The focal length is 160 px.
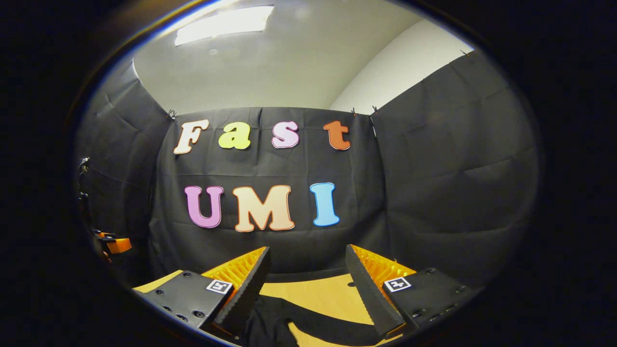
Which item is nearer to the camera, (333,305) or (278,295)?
(333,305)

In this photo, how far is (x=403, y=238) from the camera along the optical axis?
32.74 inches

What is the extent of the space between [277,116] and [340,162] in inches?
24.10

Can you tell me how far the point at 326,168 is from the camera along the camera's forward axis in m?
1.013

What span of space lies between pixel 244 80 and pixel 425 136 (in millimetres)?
2573

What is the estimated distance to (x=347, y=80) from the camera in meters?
1.984

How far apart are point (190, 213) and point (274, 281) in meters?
0.711

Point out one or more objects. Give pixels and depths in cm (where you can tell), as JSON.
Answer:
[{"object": "table", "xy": [318, 294], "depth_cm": 55.6}, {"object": "bright ceiling light", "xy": [224, 23]}, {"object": "garment", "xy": [274, 318]}]

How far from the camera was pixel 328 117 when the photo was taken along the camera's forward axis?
3.724 feet

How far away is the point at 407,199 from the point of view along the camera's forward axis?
825 millimetres

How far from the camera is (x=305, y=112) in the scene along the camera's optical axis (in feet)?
3.704

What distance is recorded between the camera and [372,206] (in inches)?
38.61

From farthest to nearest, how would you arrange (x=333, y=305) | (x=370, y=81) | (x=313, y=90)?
(x=313, y=90) → (x=370, y=81) → (x=333, y=305)

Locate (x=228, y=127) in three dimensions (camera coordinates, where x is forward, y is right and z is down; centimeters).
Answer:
(99.6, -55.6, -50.7)

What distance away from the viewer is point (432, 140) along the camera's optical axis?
2.104 ft

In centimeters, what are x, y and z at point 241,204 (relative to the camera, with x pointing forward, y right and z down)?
(88.3, -37.3, 10.6)

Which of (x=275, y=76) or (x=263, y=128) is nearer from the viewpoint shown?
(x=263, y=128)

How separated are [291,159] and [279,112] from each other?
0.475 metres
